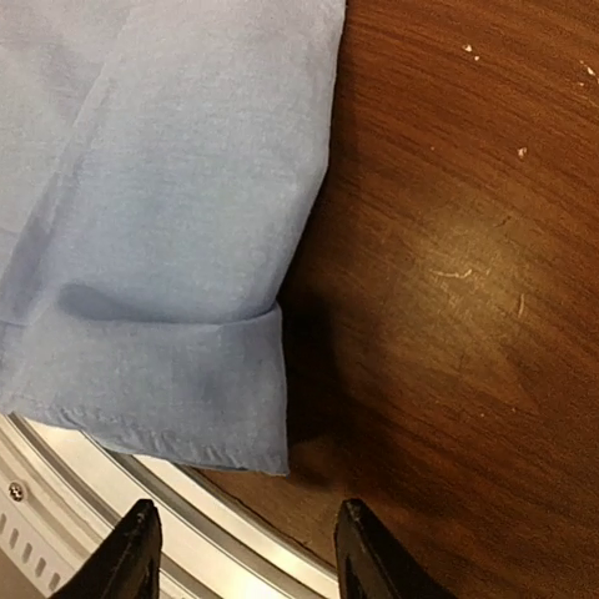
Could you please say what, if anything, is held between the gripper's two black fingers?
Nothing

The gripper tips — how far from the metal rail at (86, 487)? In centimeters, please.
The fingertips are 10.2 cm from the metal rail at (86, 487).

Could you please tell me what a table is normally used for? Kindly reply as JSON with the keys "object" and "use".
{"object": "table", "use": "supporting items while people work, eat or handle them"}

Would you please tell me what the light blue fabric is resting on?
A brown wood-grain surface

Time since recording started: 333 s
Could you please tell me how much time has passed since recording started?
333 s

